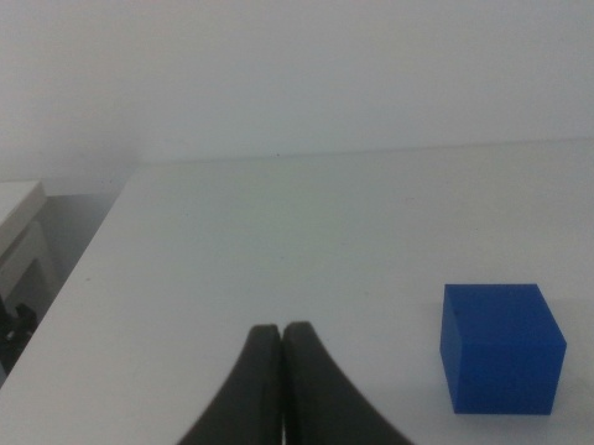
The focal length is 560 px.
Would a small move of the gripper to the camera's left take it farther from the blue cube at (501, 339)? Format: JSON
Answer:
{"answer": "yes"}
Suppose the right side of the image were blacked out. Would the blue cube at (501, 339) be hidden? Format: JSON
Answer:
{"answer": "yes"}
